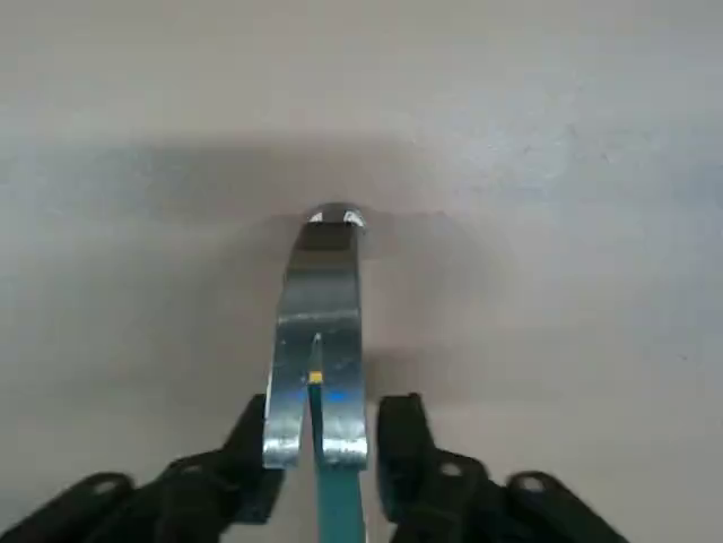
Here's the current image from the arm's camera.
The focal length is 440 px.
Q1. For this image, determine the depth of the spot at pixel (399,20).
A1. It's roughly 16.1 cm from the lens.

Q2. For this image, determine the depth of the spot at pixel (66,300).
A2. It's roughly 18.6 cm from the lens.

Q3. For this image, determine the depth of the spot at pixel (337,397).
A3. It's roughly 10.8 cm from the lens.

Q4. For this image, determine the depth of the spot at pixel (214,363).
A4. It's roughly 19.4 cm from the lens.

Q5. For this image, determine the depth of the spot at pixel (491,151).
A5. It's roughly 17.3 cm from the lens.

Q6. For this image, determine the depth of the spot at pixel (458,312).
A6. It's roughly 18.9 cm from the lens.

